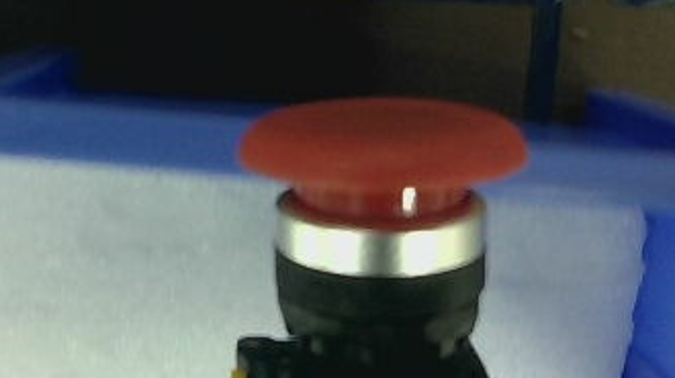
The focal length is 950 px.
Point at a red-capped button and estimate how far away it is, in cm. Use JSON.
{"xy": [365, 162], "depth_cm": 12.5}
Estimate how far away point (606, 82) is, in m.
0.339
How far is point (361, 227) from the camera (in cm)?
12.4
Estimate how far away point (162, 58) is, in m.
0.328
